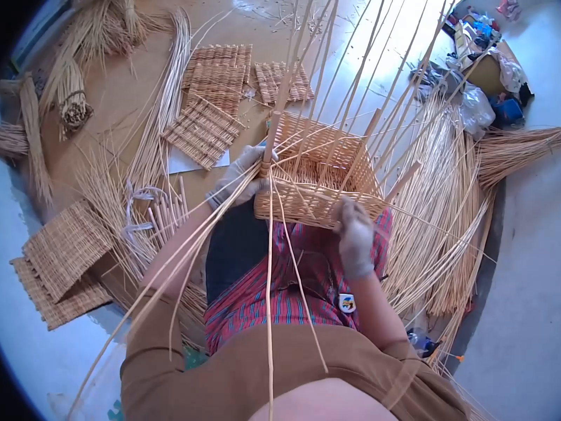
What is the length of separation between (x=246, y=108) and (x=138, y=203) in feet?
2.122

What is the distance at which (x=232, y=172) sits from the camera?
39.3 cm

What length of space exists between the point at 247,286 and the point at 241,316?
7.3cm

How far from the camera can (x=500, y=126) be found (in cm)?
119.7

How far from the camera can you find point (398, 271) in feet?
3.077

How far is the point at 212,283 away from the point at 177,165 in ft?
1.893

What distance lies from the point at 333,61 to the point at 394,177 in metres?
0.817

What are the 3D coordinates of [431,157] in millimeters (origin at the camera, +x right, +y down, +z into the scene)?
(913, -332, 1059)

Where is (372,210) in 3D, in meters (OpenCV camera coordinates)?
(0.225, 0.001, 0.495)

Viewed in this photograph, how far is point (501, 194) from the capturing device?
1.051 metres

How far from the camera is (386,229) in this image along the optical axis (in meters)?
0.540

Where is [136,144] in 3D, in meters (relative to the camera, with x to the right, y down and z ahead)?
(-0.670, -0.299, 0.799)

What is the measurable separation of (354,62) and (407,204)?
990 mm

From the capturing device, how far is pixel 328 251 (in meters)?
0.590

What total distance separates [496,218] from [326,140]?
62.31 inches

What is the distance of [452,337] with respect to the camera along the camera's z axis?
870mm

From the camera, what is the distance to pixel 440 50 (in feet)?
4.186

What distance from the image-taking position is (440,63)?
1242 millimetres
